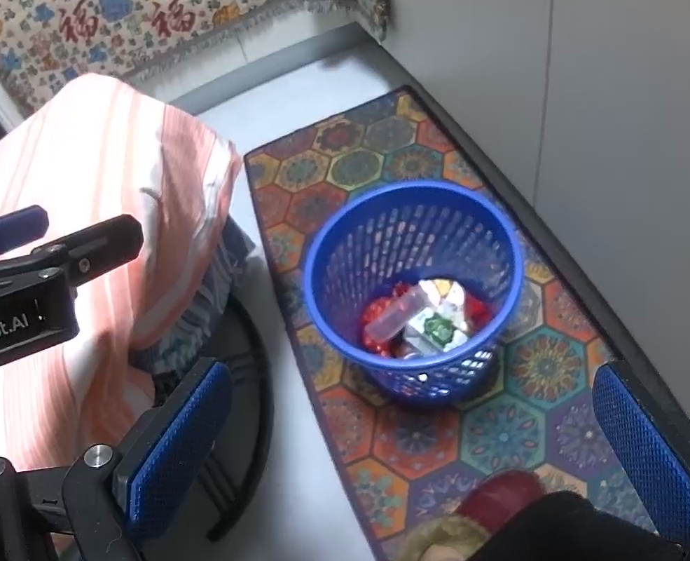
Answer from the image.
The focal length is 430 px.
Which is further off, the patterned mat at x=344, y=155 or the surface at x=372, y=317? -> the patterned mat at x=344, y=155
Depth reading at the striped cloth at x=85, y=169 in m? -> 0.383 m
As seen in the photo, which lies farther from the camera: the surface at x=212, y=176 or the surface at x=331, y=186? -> the surface at x=331, y=186
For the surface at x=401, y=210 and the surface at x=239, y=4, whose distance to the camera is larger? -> the surface at x=239, y=4
